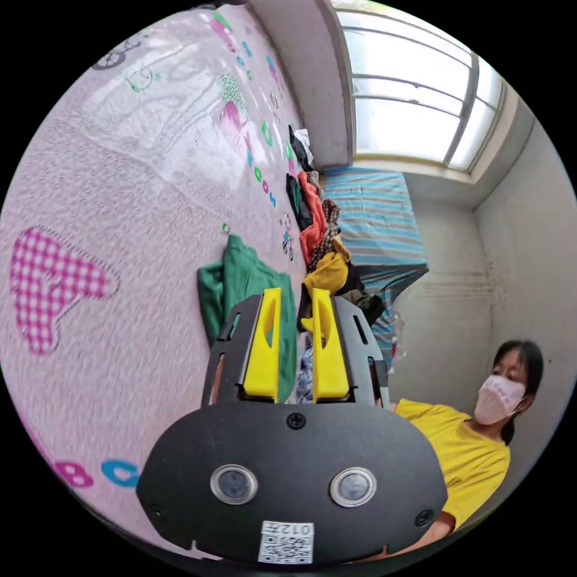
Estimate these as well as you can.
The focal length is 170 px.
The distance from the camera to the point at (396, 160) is 116cm.
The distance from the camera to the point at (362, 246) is 119cm.
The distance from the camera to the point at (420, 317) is 154cm.
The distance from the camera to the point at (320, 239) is 80cm.
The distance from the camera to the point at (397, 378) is 152cm.
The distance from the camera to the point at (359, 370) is 7cm.
